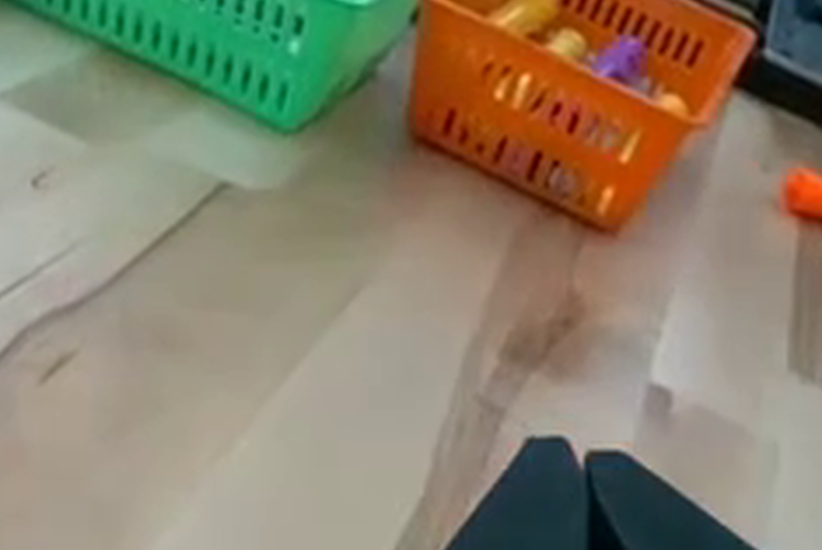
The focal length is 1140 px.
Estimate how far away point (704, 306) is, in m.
0.397
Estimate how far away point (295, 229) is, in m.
0.345
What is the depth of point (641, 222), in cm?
43.7
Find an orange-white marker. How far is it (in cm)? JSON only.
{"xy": [816, 197], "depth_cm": 49.5}
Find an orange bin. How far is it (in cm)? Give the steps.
Position in the image: (515, 110)
Endpoints: (420, 2), (687, 133)
Apparent size = √((687 - 420)² + (133 - 2)²) = 297 px
True size ≈ 10.1 cm
Distance from the camera = focal length · true size / apparent size = 1140 · 10.1 / 297 = 38.8 cm
